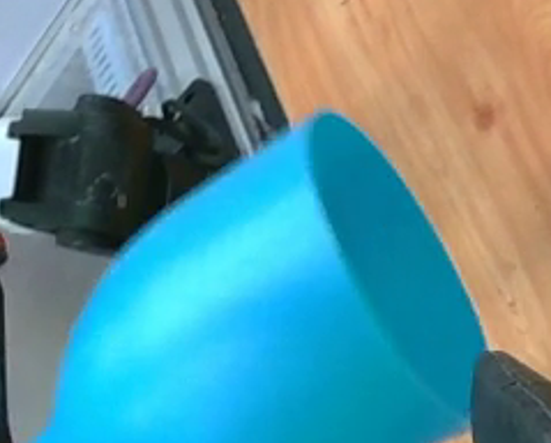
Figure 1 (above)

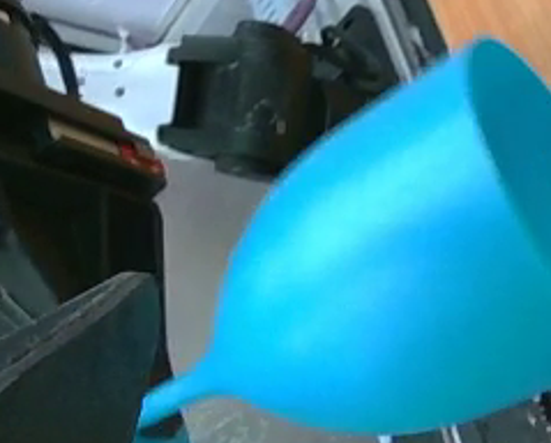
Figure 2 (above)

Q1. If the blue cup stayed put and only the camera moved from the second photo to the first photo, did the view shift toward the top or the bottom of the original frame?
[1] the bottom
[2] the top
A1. 2

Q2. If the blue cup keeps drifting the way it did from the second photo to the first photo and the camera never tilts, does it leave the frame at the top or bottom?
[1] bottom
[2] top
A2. 1

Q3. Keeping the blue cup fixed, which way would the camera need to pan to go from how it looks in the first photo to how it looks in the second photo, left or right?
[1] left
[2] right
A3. 1

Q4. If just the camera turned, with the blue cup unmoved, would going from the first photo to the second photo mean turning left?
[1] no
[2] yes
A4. 2

